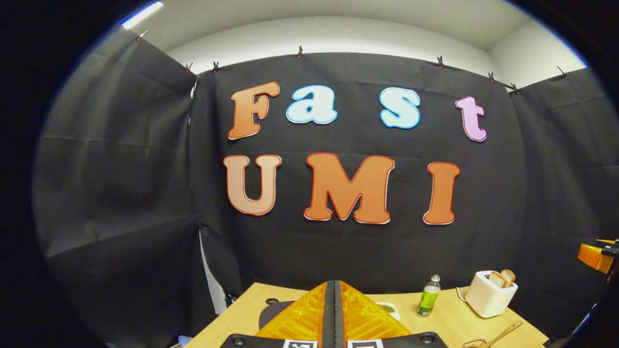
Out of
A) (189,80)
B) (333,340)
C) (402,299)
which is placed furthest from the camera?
(189,80)

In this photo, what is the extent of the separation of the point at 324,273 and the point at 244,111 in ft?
3.24

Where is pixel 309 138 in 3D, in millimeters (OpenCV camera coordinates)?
(-3, -177, 876)

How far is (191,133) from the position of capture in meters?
1.01

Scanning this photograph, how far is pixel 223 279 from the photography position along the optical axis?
1.00 m

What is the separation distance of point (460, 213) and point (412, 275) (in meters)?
0.40

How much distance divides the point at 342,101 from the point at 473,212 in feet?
2.79

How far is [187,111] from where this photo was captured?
1.00 meters

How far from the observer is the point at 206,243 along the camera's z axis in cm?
99.6

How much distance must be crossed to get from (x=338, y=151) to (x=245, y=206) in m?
0.54

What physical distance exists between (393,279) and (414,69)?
119.7 cm

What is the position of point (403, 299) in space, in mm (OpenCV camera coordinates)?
(397, 609, 636)

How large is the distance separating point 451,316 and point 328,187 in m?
0.80

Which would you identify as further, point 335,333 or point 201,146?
point 201,146

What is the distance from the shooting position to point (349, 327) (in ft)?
0.23

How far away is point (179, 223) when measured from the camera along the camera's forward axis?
0.85 m

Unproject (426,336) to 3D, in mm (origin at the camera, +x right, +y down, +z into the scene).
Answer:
(48, 76, 46)

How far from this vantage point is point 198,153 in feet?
3.32

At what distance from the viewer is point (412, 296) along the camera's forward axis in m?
0.65

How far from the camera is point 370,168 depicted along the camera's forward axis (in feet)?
2.64

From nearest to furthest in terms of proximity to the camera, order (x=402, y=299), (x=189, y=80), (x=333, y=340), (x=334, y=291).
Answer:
(x=333, y=340) → (x=334, y=291) → (x=402, y=299) → (x=189, y=80)

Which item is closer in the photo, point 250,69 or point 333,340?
point 333,340

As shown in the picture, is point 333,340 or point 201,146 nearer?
point 333,340
